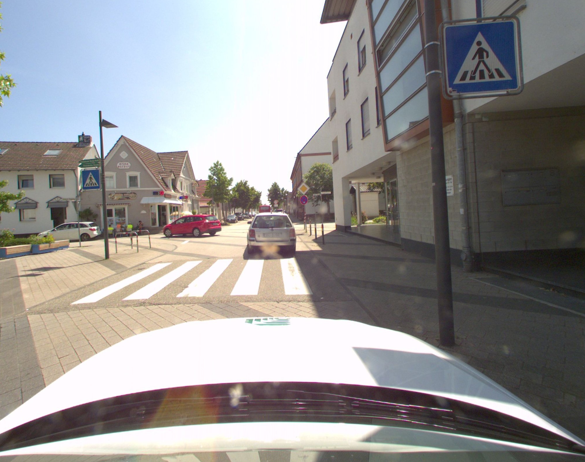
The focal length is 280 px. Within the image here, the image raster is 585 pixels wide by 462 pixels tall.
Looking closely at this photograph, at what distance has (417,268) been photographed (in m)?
6.72

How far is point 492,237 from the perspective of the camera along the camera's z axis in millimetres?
6221

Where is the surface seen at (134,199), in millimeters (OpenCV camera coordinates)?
(-15158, -2913, 25281)

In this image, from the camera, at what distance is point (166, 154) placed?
1263 inches

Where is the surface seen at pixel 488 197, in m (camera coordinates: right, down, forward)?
(3.92, -0.69, 6.13)

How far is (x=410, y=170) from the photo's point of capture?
27.8 feet

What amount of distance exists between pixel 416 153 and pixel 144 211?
24.9 meters

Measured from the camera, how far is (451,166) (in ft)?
21.8

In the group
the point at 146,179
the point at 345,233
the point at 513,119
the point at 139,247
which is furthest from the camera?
the point at 146,179

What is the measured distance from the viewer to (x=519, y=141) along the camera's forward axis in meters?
6.08

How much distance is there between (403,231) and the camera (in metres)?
9.32

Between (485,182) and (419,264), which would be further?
(419,264)

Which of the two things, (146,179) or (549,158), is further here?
(146,179)

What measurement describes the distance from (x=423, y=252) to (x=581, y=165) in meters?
3.52

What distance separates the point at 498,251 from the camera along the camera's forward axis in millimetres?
6213

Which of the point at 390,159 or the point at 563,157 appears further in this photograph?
the point at 390,159

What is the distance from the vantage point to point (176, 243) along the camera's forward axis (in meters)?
14.9

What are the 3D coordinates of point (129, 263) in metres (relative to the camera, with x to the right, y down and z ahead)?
(-5.57, 1.10, 9.13)

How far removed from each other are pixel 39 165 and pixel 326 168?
1096 inches

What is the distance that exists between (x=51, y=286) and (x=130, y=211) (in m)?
21.7

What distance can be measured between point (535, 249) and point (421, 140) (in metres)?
3.43

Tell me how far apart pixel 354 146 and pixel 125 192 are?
2199 cm

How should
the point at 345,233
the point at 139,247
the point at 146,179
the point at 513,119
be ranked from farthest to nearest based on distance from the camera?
the point at 146,179, the point at 345,233, the point at 139,247, the point at 513,119
